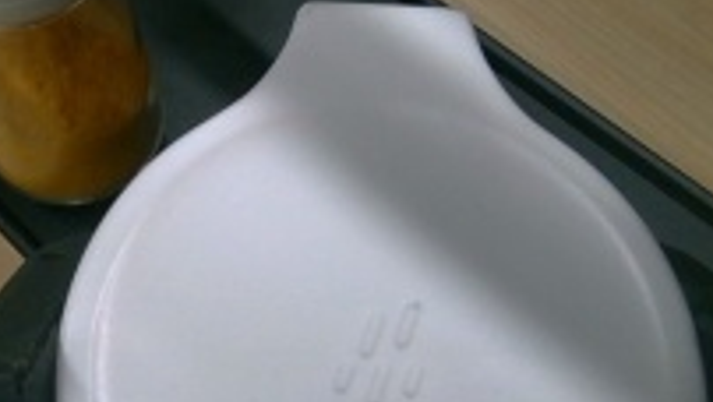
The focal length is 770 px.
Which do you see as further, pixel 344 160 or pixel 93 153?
pixel 93 153

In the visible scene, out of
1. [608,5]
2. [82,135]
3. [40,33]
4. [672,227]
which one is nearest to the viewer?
[40,33]

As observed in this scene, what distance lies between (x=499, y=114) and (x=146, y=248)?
0.106 feet

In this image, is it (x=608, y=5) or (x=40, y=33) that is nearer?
(x=40, y=33)

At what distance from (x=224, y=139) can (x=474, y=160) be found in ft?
0.070

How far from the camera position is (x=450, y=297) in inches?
2.43

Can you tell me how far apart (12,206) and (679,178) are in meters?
0.254

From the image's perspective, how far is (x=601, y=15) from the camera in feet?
1.204

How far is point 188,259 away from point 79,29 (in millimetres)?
165

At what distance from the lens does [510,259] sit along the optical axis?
0.063m

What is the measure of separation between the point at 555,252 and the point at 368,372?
0.060ft

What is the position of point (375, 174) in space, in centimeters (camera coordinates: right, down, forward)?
(0.1, -0.2, 6.5)

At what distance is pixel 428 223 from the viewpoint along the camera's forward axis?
0.064 metres

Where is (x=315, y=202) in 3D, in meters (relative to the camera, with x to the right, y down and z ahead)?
(-0.004, 0.000, 0.064)

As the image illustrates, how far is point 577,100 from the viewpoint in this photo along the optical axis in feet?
1.054

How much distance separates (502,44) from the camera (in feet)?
1.158

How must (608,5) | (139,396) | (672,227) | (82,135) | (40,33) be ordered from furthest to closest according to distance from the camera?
(608,5)
(672,227)
(82,135)
(40,33)
(139,396)

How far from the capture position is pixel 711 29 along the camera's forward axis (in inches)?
14.58

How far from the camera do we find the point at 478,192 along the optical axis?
66mm

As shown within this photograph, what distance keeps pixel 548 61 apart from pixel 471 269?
0.306 m

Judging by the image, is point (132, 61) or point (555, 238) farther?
point (132, 61)

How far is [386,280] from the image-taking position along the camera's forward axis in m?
0.062

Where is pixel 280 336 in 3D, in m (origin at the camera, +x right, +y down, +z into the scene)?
(-0.006, 0.011, 0.059)
